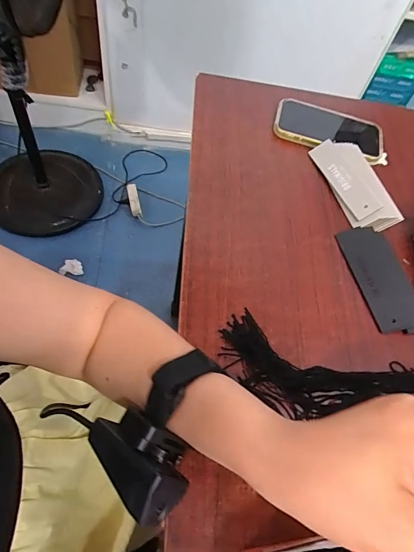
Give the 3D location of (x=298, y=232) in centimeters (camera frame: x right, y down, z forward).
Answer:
(10.8, -5.2, 43.2)

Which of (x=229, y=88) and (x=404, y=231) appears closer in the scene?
(x=404, y=231)

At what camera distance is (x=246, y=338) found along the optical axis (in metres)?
0.351

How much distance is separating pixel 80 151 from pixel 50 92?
10.46 inches

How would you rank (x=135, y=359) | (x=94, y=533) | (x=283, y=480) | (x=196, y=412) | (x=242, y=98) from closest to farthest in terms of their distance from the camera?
(x=283, y=480) < (x=196, y=412) < (x=135, y=359) < (x=94, y=533) < (x=242, y=98)

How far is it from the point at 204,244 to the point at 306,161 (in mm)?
204

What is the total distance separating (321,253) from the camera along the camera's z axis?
424 millimetres

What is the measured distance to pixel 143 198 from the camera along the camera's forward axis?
4.861 feet

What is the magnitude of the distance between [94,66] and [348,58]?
38.79 inches

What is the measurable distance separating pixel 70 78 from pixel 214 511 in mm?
1668

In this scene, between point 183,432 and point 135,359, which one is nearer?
point 183,432

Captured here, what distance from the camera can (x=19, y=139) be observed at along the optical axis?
1.471 m

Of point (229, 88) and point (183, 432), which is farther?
point (229, 88)

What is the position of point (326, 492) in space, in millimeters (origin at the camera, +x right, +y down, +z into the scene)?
(48, 88, 148)

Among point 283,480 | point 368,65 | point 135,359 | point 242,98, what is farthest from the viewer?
point 368,65

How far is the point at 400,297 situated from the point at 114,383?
317mm

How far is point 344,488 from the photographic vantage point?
145 millimetres

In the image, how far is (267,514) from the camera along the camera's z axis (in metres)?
0.278

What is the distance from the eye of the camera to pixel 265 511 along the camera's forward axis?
279mm

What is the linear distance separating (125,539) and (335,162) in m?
0.514

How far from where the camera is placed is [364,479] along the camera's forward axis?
143 millimetres

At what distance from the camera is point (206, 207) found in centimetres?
42.9

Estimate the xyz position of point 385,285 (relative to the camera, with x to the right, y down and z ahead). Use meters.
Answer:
(0.201, 0.011, 0.412)
